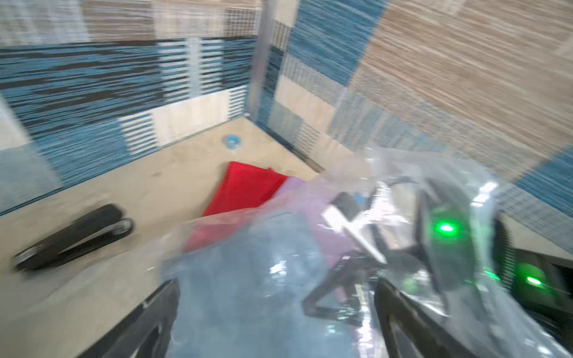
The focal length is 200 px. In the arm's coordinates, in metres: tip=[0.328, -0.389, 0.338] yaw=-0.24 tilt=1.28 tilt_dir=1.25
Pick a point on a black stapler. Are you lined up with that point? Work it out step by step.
Black stapler: at (102, 226)
Where the gripper would land if lowered vertically: below the picture
Gap right in the picture ≈ -0.245 m
Gap up in the picture ≈ 0.158 m
Picture right, in the arm's axes = (cos(yaw), sin(yaw)) = (cos(-0.24), sin(-0.24)) = (0.971, -0.238)
Picture up, in the arm's axes = (-sin(yaw), cos(yaw)) = (0.238, 0.971)
Move = gap right * picture right + gap up * picture up = -0.245 * (0.971, -0.238) + 0.158 * (0.238, 0.971) = (-0.200, 0.212) m
Goal = tip + move = (0.328, -0.389) + (-0.200, 0.212) = (0.128, -0.177) m
Length of the move = sqrt((-0.200)^2 + 0.212^2) = 0.291 m
Lined up (within 0.02 m)? 0.291 >= 0.02, so no
